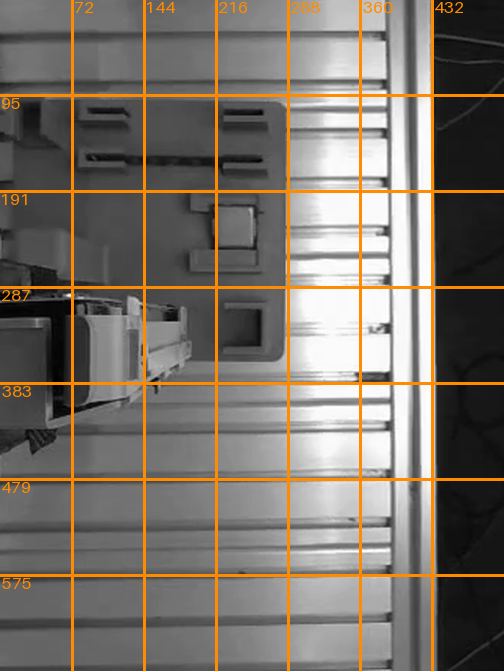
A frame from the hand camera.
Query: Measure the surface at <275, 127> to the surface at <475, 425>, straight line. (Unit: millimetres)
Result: Approx. 1044 mm
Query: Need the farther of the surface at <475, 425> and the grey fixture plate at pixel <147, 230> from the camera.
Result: The surface at <475, 425>
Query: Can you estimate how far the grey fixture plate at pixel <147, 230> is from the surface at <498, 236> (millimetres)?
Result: Approx. 1046 mm
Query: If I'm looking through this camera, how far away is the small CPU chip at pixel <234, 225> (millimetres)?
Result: Approx. 484 mm
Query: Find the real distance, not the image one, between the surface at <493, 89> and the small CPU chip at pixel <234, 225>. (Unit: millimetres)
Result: Approx. 1089 mm
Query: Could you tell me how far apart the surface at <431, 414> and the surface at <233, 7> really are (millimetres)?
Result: Approx. 371 mm
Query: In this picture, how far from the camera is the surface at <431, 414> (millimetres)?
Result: Approx. 509 mm
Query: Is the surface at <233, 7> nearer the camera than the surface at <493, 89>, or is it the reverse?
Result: The surface at <233, 7>
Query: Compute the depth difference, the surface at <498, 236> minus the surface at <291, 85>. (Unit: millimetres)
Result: Approx. 828 mm
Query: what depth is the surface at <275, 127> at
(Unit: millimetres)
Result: Approx. 490 mm
